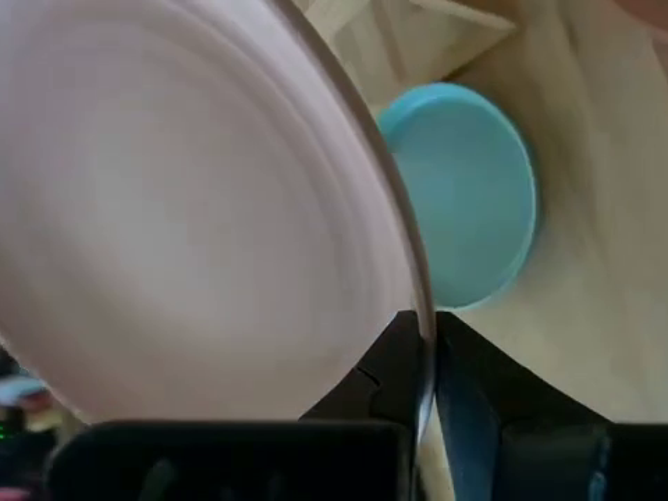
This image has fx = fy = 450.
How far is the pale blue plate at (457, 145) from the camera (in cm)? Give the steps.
True size ~ 17.1 cm
Edges: (436, 84), (502, 289)
Size in pixels = sqrt((502 - 436)**2 + (289 - 84)**2) = 215 px
Depth = focal length * true size / size in pixels = 450 * 17.1 / 215 = 35.8 cm
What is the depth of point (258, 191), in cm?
13.3
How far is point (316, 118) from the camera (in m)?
0.11
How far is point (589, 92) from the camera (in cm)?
29.4
